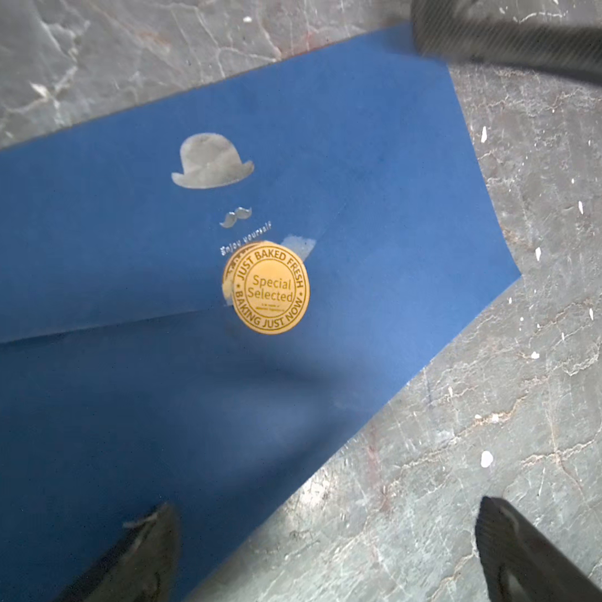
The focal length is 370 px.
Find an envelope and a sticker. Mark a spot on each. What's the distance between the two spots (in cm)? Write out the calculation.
Envelope: at (73, 413), depth ~ 8.7 cm
Sticker: at (266, 292), depth ~ 11.2 cm
Offset in the image plane ~ 5.0 cm
Depth offset = 11.2 - 8.7 = 2.5 cm
Straight-line distance = sqrt(offset in the image plane**2 + depth offset**2) = sqrt(5.0**2 + 2.5**2) = 5.6 cm
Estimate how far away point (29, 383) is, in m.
0.083
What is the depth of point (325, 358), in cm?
12.2
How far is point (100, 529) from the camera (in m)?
0.090
